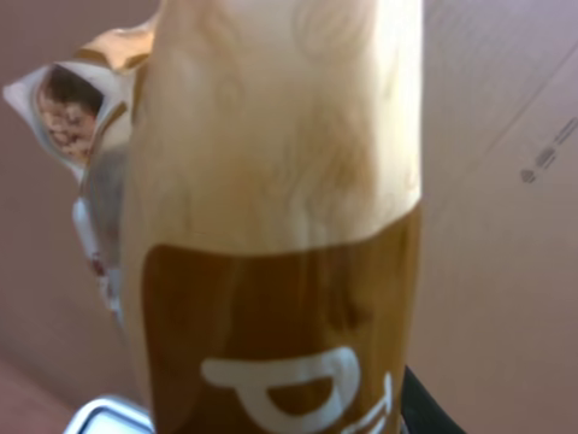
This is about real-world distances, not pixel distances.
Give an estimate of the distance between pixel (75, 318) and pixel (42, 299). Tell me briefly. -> Measured point to point, pixel (75, 318) and pixel (42, 299) are 4.6cm apart.
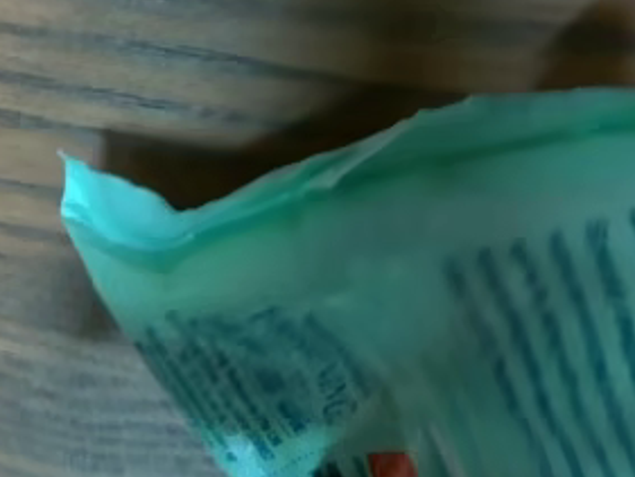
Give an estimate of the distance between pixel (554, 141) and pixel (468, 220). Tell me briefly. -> Measured point to point, pixel (554, 141) and pixel (468, 220) are 1.4cm apart.
